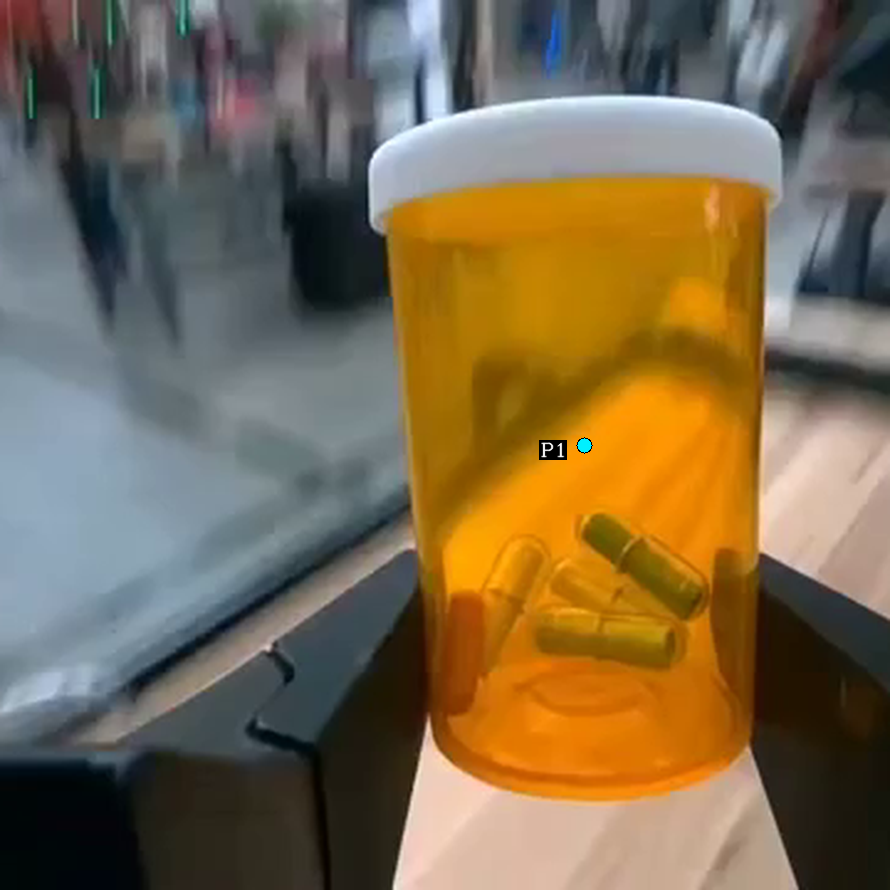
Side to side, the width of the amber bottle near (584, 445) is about 0.04m.
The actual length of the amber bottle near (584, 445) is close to 0.07m.
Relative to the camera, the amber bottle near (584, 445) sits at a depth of 0.09m.
